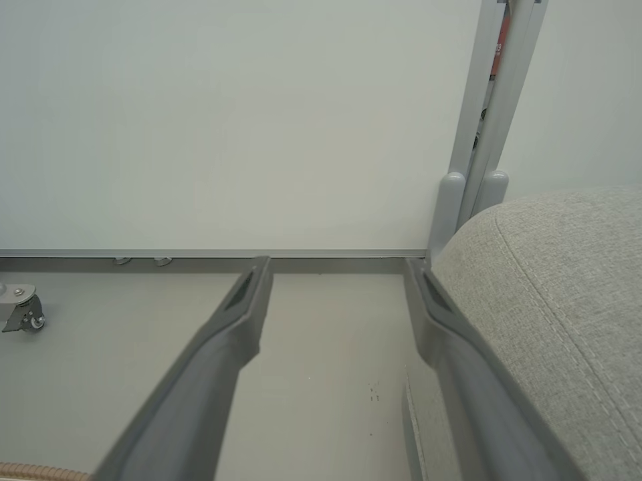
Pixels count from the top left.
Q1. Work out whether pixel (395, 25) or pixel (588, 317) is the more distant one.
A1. pixel (395, 25)

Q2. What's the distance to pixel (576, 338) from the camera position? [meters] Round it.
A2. 0.17

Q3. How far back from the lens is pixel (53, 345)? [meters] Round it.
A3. 0.56

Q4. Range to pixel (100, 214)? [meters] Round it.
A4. 0.60

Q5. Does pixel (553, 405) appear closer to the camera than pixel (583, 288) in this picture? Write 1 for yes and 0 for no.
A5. 1

